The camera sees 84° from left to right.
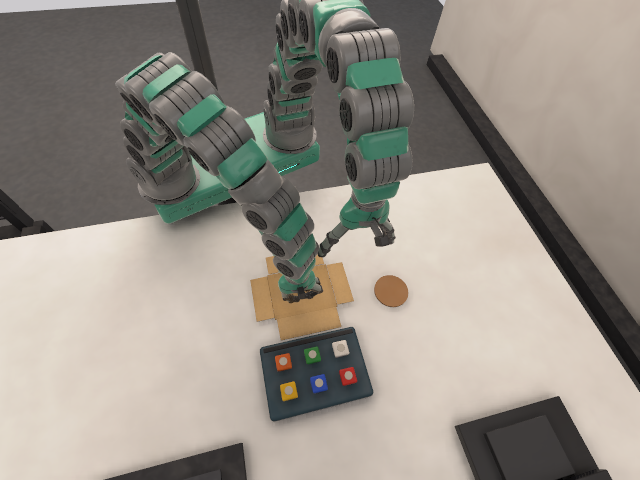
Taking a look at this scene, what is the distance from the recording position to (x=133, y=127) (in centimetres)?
82.6

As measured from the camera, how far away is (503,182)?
233.7 cm

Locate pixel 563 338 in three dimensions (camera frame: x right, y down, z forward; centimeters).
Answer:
(68.2, 27.6, 99.8)

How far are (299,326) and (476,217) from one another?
27.77 inches

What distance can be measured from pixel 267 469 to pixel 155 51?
320.5 centimetres

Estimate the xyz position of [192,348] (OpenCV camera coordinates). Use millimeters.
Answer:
(-335, 285, 935)

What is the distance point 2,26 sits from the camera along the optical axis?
300.8 cm

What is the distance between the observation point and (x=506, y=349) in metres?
0.974

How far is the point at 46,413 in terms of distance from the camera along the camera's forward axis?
840 millimetres

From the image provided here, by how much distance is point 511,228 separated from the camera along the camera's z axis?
1191 millimetres

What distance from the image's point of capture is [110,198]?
2.118 m

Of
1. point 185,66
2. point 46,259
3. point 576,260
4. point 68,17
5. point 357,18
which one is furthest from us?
point 68,17

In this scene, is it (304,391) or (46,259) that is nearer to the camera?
(304,391)

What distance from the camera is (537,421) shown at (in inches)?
33.12

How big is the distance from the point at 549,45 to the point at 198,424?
2448mm

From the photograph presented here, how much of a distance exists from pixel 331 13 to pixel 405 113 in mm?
193

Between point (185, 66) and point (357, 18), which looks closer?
point (357, 18)

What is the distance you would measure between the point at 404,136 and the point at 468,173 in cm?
92.5

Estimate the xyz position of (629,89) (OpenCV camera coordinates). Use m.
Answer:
(1.403, -0.682, 1.615)

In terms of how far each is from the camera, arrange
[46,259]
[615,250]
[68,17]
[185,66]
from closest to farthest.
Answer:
1. [185,66]
2. [46,259]
3. [615,250]
4. [68,17]

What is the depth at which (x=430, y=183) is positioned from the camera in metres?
1.280

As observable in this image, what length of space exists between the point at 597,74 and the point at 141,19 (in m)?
3.468

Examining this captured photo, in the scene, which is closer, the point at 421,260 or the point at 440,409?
the point at 440,409
